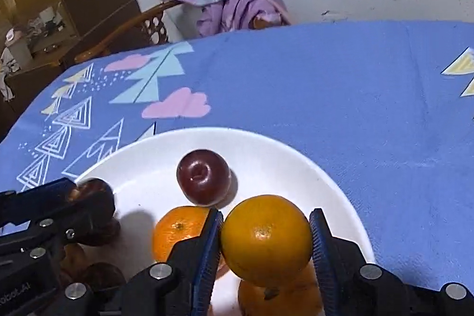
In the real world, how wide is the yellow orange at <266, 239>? ~35 mm
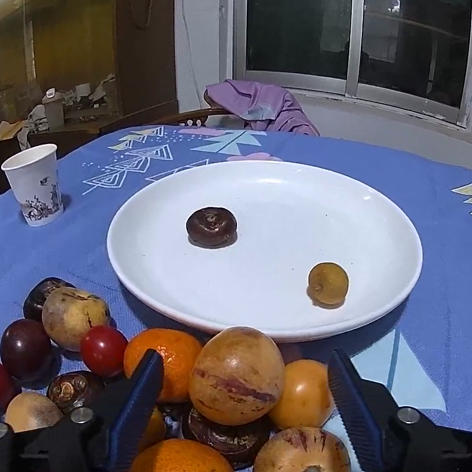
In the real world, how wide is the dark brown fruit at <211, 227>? ~43 mm
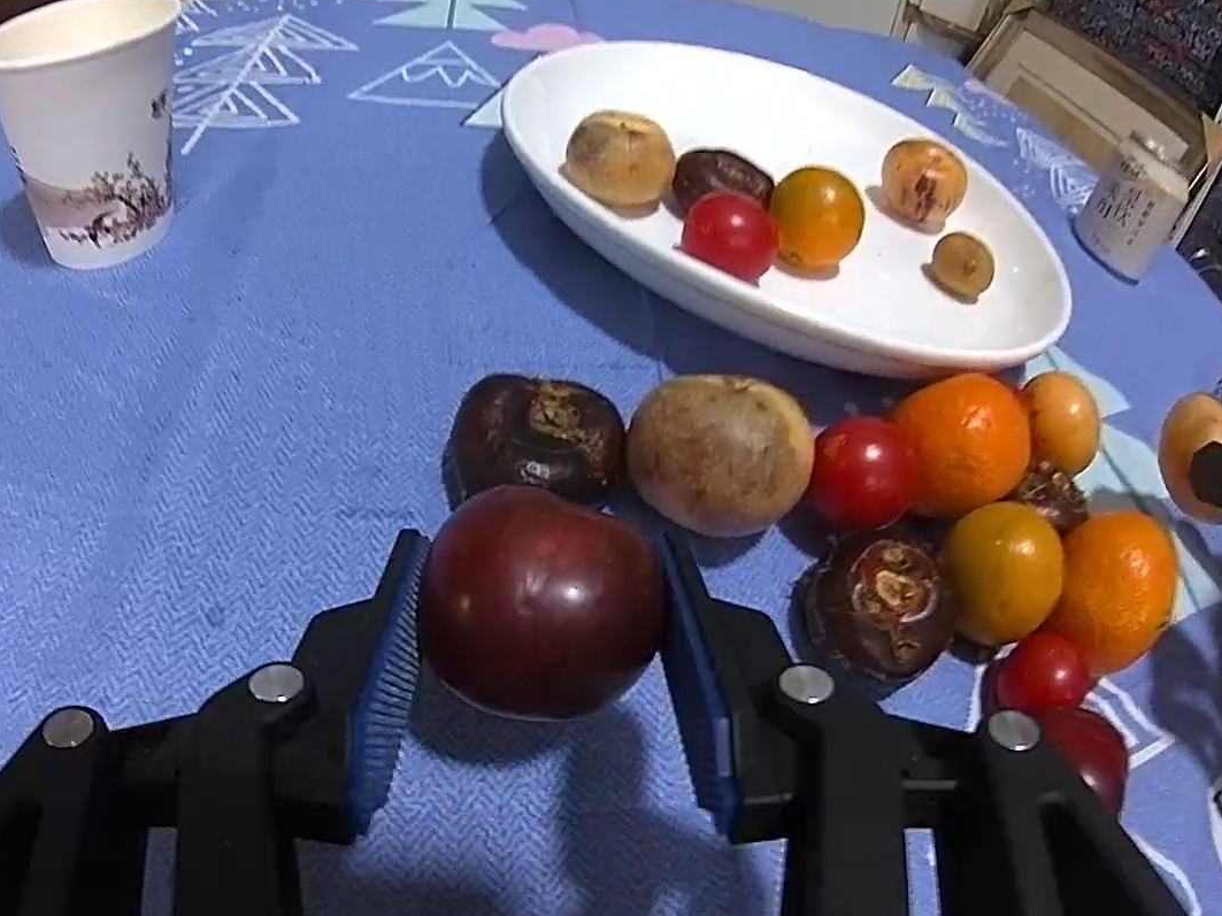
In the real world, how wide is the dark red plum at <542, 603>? ~38 mm
